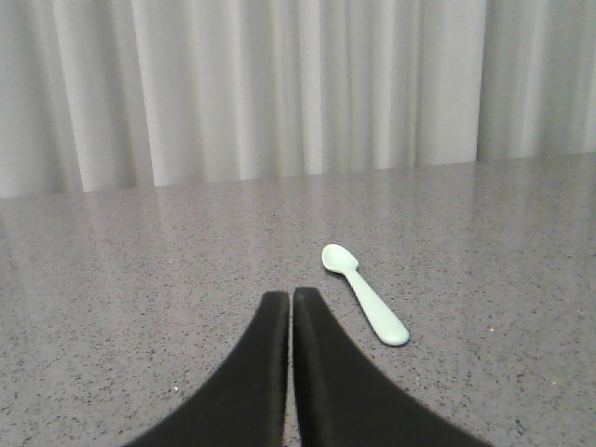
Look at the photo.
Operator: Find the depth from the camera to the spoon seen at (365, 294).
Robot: I'd estimate 37.5 cm.
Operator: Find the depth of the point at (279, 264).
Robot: I'd estimate 45.7 cm.
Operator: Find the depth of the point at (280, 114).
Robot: I'd estimate 79.7 cm.
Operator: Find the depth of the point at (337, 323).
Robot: I'd estimate 9.7 cm.
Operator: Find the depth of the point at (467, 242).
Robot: I'd estimate 48.7 cm.
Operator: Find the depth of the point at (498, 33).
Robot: I'd estimate 78.5 cm.
